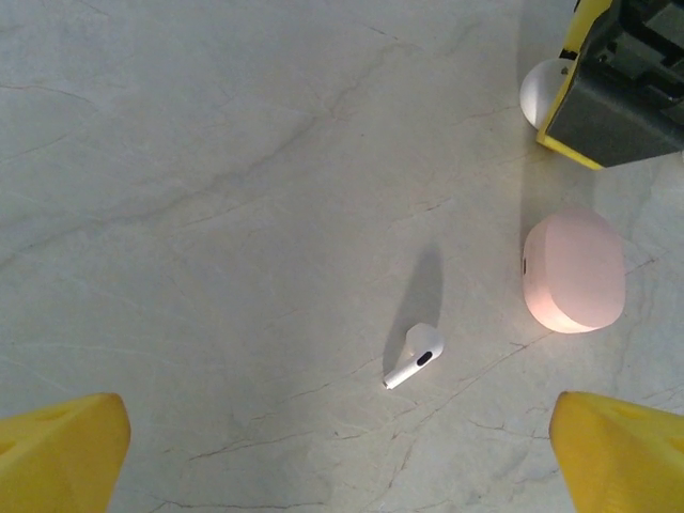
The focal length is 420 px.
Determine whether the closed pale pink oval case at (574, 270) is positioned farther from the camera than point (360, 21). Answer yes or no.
No.
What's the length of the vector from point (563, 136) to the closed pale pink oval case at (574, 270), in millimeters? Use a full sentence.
Measured in 3D, the distance from point (563, 136) to the closed pale pink oval case at (574, 270) is 67 millimeters.
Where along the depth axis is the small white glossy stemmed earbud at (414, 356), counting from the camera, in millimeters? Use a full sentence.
The camera is separated from the small white glossy stemmed earbud at (414, 356) by 177 millimeters.
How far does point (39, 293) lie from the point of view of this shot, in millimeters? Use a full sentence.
Looking through the camera, point (39, 293) is about 172 millimeters away.
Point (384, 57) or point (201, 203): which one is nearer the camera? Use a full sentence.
In this photo, of point (384, 57) and point (201, 203), the one closer to the camera is point (201, 203).
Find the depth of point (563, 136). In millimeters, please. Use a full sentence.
The distance from the camera to point (563, 136) comes out to 203 millimeters.
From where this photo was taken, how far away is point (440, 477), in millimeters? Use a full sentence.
The camera depth at point (440, 477) is 174 millimeters.
